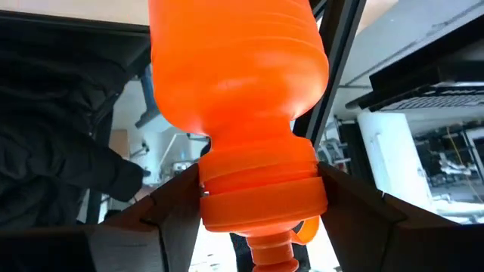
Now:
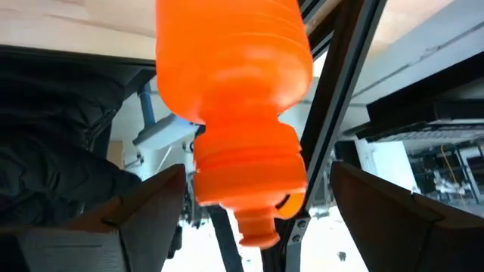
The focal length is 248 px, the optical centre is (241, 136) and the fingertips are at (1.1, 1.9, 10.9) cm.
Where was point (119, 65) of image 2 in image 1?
[119, 35]
